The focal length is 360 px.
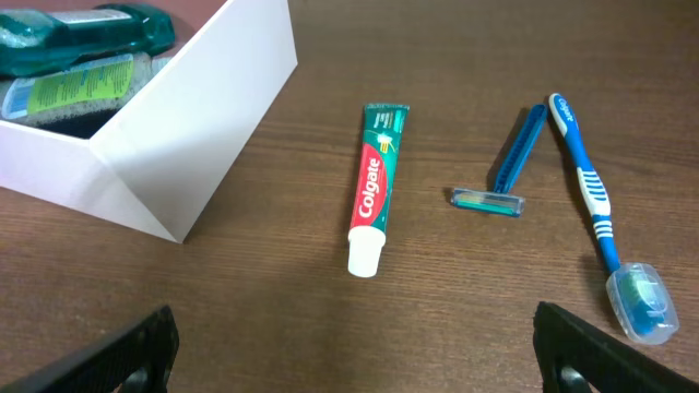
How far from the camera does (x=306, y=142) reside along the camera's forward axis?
0.873 feet

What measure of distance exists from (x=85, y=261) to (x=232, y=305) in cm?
10.1

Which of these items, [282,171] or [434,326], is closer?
[434,326]

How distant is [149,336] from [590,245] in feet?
0.760

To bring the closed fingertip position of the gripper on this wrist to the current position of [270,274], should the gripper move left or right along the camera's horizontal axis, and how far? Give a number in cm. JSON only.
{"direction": "left", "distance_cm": 4.4}

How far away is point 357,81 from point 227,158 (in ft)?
0.429

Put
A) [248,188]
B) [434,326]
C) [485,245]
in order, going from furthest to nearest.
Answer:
[248,188] > [485,245] > [434,326]

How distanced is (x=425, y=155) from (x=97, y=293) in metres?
0.225

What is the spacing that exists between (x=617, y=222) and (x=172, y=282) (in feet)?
0.898

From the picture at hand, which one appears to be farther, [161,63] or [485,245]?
[161,63]

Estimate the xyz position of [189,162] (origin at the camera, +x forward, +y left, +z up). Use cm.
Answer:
(20.7, 9.2, 1.9)

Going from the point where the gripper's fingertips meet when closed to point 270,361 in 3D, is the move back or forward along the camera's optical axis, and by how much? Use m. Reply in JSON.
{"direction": "forward", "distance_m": 0.085}

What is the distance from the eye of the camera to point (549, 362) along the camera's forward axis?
87 millimetres

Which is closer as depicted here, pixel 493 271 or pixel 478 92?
pixel 493 271

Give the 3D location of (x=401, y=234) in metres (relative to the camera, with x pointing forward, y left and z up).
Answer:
(0.220, -0.034, -0.024)

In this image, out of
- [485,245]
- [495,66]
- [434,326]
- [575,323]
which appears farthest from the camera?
[495,66]

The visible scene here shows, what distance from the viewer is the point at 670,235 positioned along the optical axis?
0.698 feet

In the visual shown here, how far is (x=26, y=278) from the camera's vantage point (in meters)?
0.211

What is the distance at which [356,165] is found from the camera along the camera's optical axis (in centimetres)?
25.2

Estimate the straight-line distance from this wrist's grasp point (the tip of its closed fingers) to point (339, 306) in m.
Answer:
0.104

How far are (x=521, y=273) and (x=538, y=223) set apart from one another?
0.126ft

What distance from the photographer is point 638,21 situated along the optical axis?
344 mm

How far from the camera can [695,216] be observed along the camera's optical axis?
0.219m

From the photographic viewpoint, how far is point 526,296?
0.195m

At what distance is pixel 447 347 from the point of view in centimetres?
18.1

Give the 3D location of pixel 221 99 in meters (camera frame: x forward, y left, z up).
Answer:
(0.222, 0.079, 0.060)

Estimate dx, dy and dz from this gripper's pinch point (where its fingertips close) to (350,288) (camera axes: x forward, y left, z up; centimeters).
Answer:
(10.6, -0.2, -1.8)
